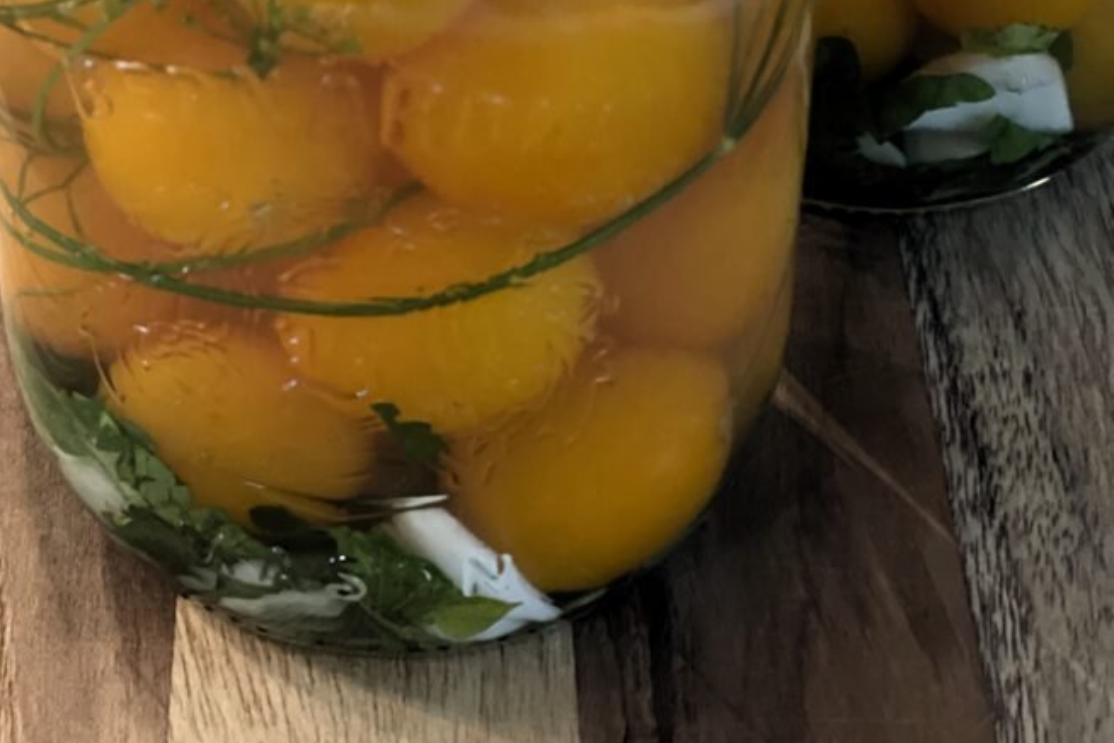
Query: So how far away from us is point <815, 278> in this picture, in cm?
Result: 38.0
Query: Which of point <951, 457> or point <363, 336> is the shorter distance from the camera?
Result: point <363, 336>
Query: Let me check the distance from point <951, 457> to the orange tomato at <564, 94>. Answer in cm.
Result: 8.8
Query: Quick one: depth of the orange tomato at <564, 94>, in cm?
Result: 29.5
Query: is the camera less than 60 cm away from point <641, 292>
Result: yep
